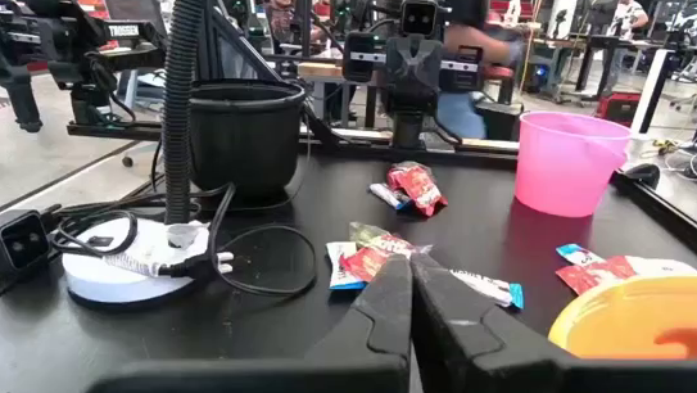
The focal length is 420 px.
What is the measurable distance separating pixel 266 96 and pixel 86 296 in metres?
0.39

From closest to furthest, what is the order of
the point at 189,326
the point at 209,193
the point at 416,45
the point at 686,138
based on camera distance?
the point at 189,326, the point at 209,193, the point at 416,45, the point at 686,138

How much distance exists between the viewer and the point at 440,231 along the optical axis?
504mm

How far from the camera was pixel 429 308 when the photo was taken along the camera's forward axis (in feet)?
0.26

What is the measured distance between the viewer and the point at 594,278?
40.3 cm

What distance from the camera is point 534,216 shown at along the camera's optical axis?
55.7 cm

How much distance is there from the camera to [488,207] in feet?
1.89

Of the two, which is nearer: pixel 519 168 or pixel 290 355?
pixel 290 355

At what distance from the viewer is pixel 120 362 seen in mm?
299

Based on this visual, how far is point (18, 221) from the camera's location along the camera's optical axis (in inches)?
15.04

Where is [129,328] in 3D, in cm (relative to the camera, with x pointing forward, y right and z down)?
(33.1, -17.2, 10.4)

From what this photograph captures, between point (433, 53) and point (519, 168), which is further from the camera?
point (519, 168)

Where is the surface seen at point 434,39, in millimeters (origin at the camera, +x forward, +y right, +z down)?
(551, 114, -208)

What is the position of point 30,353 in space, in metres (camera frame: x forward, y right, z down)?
(0.303, -0.228, 0.113)

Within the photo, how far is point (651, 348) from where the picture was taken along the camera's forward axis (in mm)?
191

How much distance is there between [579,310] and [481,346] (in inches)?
5.01

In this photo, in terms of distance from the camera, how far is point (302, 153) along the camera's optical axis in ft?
2.47

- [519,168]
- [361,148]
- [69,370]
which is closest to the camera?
[69,370]

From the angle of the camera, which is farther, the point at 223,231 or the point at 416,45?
the point at 416,45

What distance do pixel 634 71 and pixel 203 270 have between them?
20.077ft

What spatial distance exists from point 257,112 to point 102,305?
260 millimetres

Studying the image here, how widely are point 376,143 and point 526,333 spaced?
0.77 meters

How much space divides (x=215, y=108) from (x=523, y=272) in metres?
0.39
